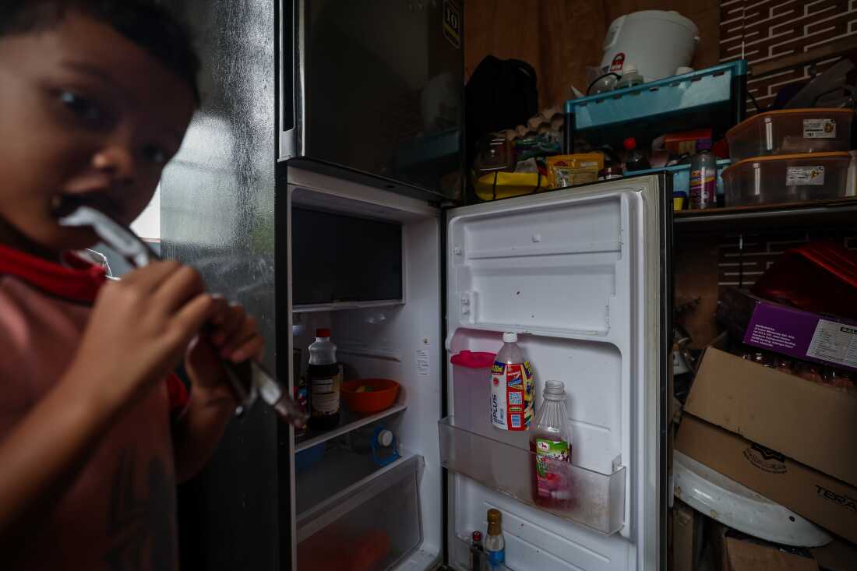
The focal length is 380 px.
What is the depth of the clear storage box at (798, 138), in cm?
93.9
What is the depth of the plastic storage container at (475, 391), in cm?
111.0
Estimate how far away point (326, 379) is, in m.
1.03
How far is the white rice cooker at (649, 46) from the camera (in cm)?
123.6
